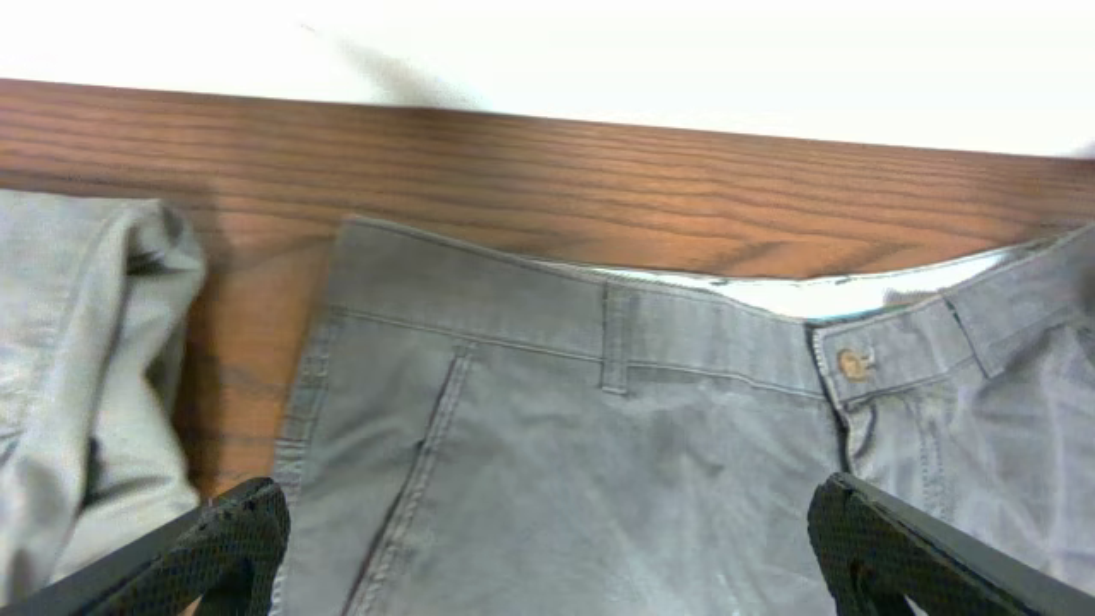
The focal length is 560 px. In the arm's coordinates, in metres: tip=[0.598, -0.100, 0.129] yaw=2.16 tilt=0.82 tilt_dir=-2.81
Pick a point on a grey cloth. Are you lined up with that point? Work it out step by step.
Grey cloth: at (100, 255)
Going straight down, the gripper lands at: (457, 499)
Error right in the picture ≈ -0.116 m
Error up in the picture ≈ 0.068 m
Picture right, in the arm's axes = (cos(yaw), sin(yaw)) = (cos(2.16), sin(2.16)) = (-0.556, 0.831)
Picture up, in the arm's axes = (-sin(yaw), cos(yaw)) = (-0.831, -0.556)
Move = error right · picture right + error up · picture up = -0.116 · (-0.556, 0.831) + 0.068 · (-0.831, -0.556) = (0.008, -0.134) m
Target = tip + move = (0.598, -0.100) + (0.008, -0.134) = (0.606, -0.234) m
Length of the move = √(0.008² + (-0.134)²) = 0.134 m
Lined up (within 0.02 m)? 0.134 ≥ 0.02, so no
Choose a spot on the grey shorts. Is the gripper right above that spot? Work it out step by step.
Grey shorts: at (572, 428)
Going straight down, the gripper lands at: (457, 499)
Error right in the picture ≈ 0.046 m
Error up in the picture ≈ 0.029 m
Picture right, in the arm's axes = (cos(yaw), sin(yaw)) = (cos(2.16), sin(2.16)) = (-0.556, 0.831)
Picture up, in the arm's axes = (-sin(yaw), cos(yaw)) = (-0.831, -0.556)
Move = error right · picture right + error up · picture up = 0.046 · (-0.556, 0.831) + 0.029 · (-0.831, -0.556) = (-0.050, 0.022) m
Target = tip + move = (0.598, -0.100) + (-0.050, 0.022) = (0.548, -0.078) m
Length of the move = √((-0.050)² + 0.022²) = 0.055 m
Lined up (within 0.02 m)? 0.055 ≥ 0.02, so no
